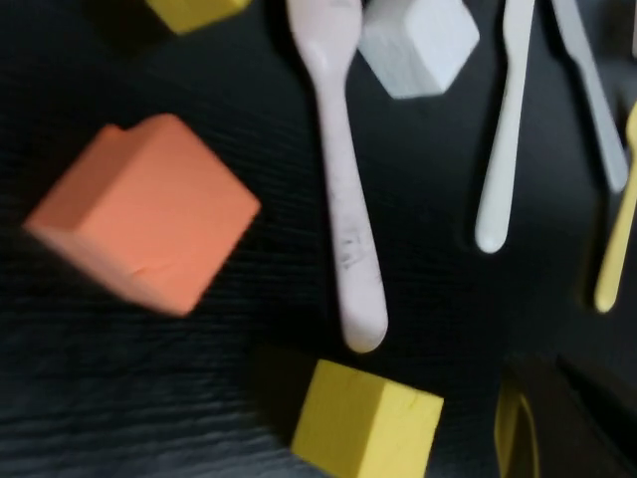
What is the range offset of the spot at pixel [519, 212] behind the spot at pixel [383, 17], in inches? A rough figure will do. -> 4
Estimate the distance from the camera to the spoon near [343, 199]. I need it in inches. A rough figure will do. -> 9
Which one's further back, the spot at pixel [409, 99] or the spot at pixel [253, 291]? -> spot at pixel [409, 99]
Figure out the depth difference between the spot at pixel [548, 348] and the closer spot at pixel [405, 74]
I need it in inches. A rough figure will do. -> 5
The spot at pixel [315, 189] — depth, in inches? A rough figure will do. -> 9
How distant is the spot at pixel [253, 291] from the spoon near [343, 199], in inches? A rough figure will do. -> 2
